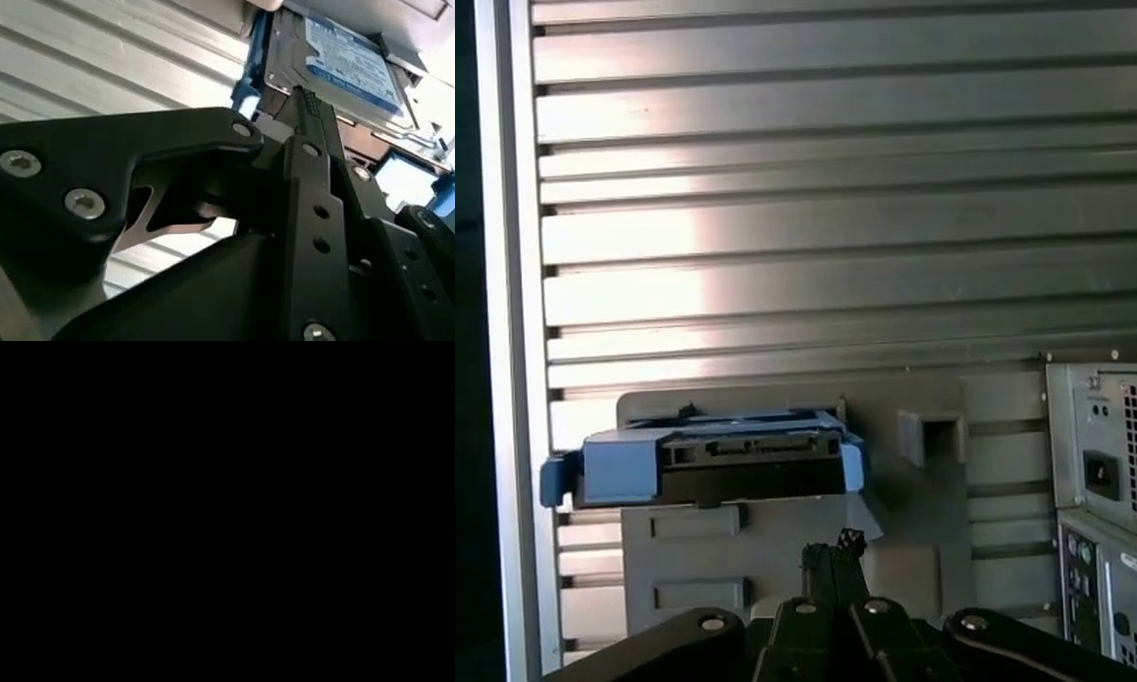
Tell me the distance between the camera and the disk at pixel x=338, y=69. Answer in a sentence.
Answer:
The disk at pixel x=338, y=69 lies at roughly 9.5 in from the camera.
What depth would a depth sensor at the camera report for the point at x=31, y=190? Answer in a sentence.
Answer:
The point at x=31, y=190 lies at roughly 2.9 in from the camera.
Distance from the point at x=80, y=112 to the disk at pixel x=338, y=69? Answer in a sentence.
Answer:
Going straight from the disk at pixel x=338, y=69 to the point at x=80, y=112 covers 9.5 in.
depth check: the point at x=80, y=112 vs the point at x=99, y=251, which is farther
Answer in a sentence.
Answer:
Of the point at x=80, y=112 and the point at x=99, y=251, the one farther from the camera is the point at x=80, y=112.
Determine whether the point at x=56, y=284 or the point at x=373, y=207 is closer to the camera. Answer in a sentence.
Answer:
Out of the point at x=56, y=284 and the point at x=373, y=207, closest to the camera is the point at x=56, y=284.
